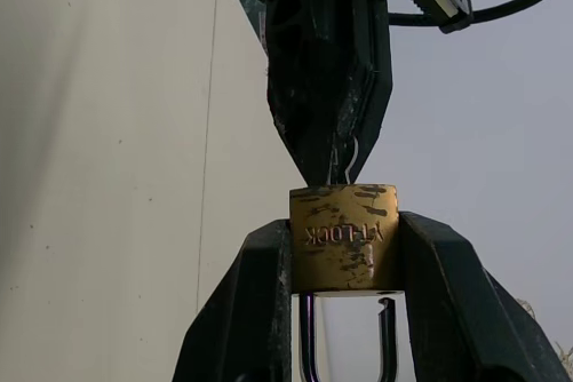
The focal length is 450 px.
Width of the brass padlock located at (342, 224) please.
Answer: Around 2.1 cm, I'd say.
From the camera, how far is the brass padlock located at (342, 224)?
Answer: 9.2 cm from the camera.
